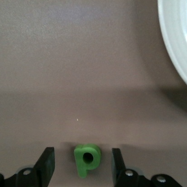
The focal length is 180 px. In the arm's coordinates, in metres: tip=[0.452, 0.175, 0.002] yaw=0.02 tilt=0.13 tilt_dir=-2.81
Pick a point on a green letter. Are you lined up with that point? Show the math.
Green letter: pixel (85, 160)
Going straight down, the gripper lands at: (84, 155)
Offset right in the image ~ 0.001 m
Offset up in the image ~ -0.006 m
Image right, in the arm's axes = (cos(yaw), sin(yaw)) = (cos(0.02), sin(0.02)) = (1.000, 0.020)
Image up, in the arm's axes = (-sin(yaw), cos(yaw)) = (-0.020, 1.000)
Move = offset right * image right + offset up * image up = 0.001 * (1.000, 0.020) + (-0.006) * (-0.020, 1.000) = (0.001, -0.006) m
New position = tip + move = (0.452, 0.175) + (0.001, -0.006) = (0.453, 0.169) m
Length of the move = sqrt(0.001**2 + (-0.006)**2) = 0.006 m
Lined up (within 0.02 m)? 0.006 < 0.02, so yes
